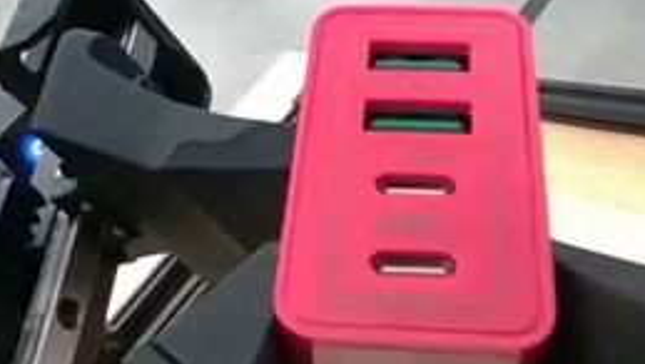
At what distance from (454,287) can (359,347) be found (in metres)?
0.011

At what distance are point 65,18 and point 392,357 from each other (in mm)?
117

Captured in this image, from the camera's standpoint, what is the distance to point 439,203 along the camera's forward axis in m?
0.086

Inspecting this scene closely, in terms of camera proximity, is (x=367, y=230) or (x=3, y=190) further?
(x=3, y=190)

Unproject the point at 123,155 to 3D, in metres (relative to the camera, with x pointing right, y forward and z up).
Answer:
(-0.036, 0.147, 0.005)

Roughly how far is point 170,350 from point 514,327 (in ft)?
0.108

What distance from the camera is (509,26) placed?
97 mm

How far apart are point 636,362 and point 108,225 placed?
120 millimetres

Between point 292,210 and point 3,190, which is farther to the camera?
point 3,190

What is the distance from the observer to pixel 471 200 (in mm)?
86

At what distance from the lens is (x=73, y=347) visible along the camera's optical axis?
0.500 feet

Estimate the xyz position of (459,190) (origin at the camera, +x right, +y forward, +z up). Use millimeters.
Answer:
(15, 87, -1)

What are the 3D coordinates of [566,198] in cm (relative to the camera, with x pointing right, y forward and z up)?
(14.6, 48.1, -0.9)

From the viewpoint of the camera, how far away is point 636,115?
0.483 m

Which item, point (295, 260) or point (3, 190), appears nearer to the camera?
point (295, 260)

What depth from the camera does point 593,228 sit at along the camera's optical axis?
0.455 meters

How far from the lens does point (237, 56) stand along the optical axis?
9.851 feet

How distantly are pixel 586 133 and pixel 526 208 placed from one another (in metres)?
0.448

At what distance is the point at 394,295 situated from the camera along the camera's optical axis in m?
0.082

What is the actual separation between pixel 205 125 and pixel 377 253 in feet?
0.234

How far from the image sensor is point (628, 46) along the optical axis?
188.0cm
